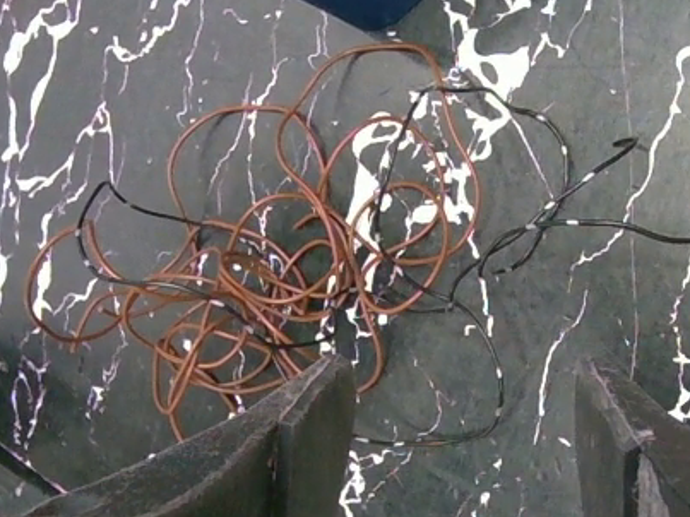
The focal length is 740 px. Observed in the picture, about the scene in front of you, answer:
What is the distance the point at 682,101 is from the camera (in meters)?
0.21

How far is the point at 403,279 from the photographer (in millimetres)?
269

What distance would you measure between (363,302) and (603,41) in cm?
12.3

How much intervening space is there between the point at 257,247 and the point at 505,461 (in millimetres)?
131

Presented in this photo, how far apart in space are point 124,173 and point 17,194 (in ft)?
0.24

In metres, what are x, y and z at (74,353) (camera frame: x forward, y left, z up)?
(0.374, 0.122, -0.045)

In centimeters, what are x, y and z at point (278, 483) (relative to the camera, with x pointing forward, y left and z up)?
(9.8, 0.8, -2.9)

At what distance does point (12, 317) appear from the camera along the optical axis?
0.40 meters

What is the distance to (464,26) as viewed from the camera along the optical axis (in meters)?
0.26

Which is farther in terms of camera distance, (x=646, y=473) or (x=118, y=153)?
(x=118, y=153)

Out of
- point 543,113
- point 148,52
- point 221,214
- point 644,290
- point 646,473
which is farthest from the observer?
point 148,52

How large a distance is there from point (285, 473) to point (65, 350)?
301 millimetres

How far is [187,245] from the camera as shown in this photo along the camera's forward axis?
1.083ft

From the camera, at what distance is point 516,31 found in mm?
244

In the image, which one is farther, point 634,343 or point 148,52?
point 148,52

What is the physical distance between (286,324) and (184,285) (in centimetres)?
5.8

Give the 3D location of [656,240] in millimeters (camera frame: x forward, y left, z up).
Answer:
(215, -95, 6)

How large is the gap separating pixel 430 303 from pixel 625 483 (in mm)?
178

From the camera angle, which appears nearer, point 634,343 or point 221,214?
point 634,343

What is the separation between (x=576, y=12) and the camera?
0.23m

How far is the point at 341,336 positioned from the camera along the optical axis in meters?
0.28

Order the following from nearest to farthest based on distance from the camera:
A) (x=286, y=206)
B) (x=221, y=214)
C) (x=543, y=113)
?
1. (x=543, y=113)
2. (x=286, y=206)
3. (x=221, y=214)

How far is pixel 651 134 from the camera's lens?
21.6 centimetres
